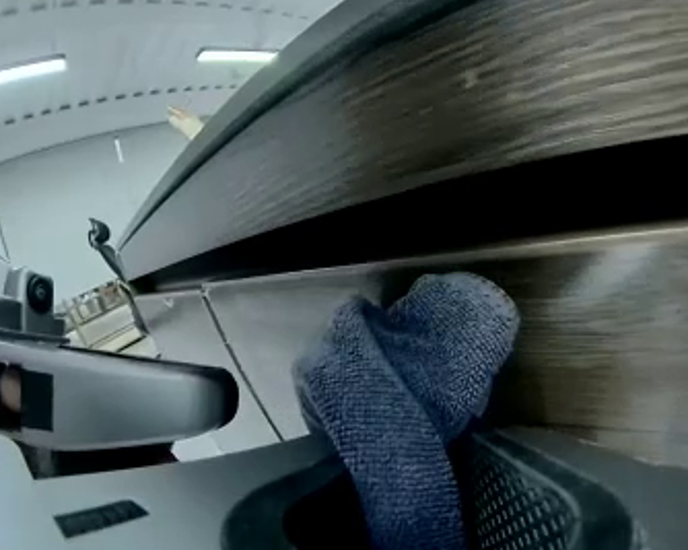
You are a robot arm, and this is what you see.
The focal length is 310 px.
Q1. Estimate the camera's range to the point at x=260, y=180.
[A] 80mm [B] 147mm [C] 270mm [D] 44mm
A1. [B]

Q2. Pick the nearer of the point at x=167, y=297 and the point at x=225, y=377.
[A] the point at x=167, y=297 [B] the point at x=225, y=377
A2. [B]

Q3. what's the real distance the point at x=526, y=270 to the point at x=167, y=297
[A] 224mm [B] 386mm
A3. [B]

Q4. the depth at the point at x=307, y=295?
[A] 164mm [B] 253mm [C] 106mm
A4. [A]

Q5. Which sits closer to the camera, the point at x=571, y=25 or the point at x=526, y=270, in this frame?
[A] the point at x=526, y=270 [B] the point at x=571, y=25
A5. [B]

Q6. Report the depth value at the point at x=540, y=33.
[A] 53mm [B] 14mm [C] 27mm
A6. [A]

Q7. Now find how far the point at x=260, y=180 is from the point at x=571, y=25.
[A] 530mm [B] 135mm [C] 267mm [D] 1052mm
A7. [B]

